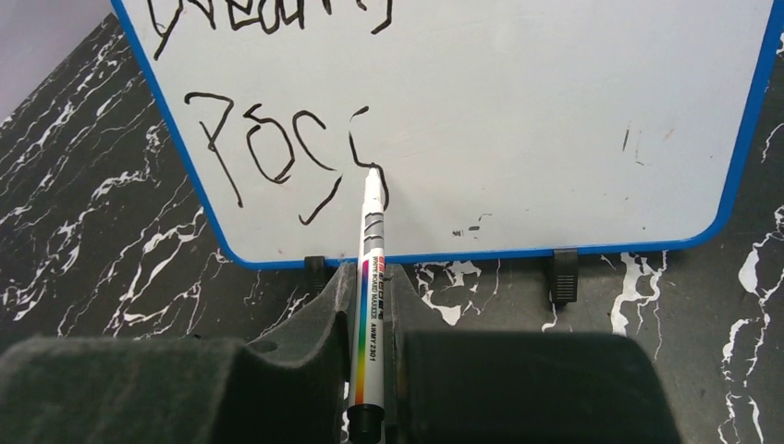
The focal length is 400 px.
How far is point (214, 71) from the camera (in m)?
0.212
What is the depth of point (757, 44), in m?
0.168
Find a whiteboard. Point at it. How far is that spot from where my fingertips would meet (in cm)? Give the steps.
Where the fingertips would meet: at (371, 273), depth ~ 14.9 cm
Whiteboard: at (551, 117), depth ~ 19.7 cm
Ahead = object depth - fingertip depth = 19.7 - 14.9 = 4.8 cm
Right of the fingertips ~ 8.7 cm
Down from the fingertips ~ -7.1 cm
Straight-line distance = sqrt(ahead**2 + right**2 + down**2) = sqrt(4.8**2 + 8.7**2 + (-7.1)**2) = 12.2 cm
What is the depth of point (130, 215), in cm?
36.8
